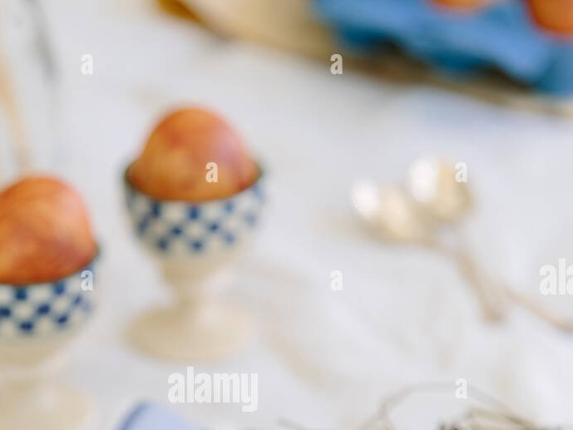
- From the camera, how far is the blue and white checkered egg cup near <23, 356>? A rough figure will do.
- approx. 22 inches
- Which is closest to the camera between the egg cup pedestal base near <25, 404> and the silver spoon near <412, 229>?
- the egg cup pedestal base
